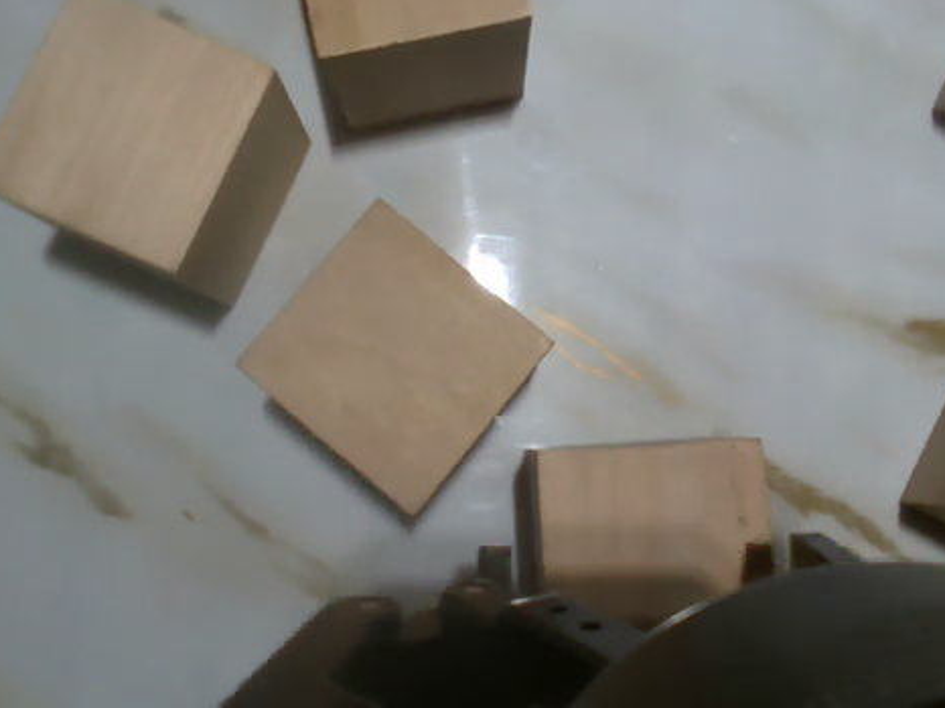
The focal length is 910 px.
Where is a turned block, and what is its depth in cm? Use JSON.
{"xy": [418, 37], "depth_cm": 24.4}
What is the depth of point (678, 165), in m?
0.303
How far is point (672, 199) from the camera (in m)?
0.302
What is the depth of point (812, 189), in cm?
30.4
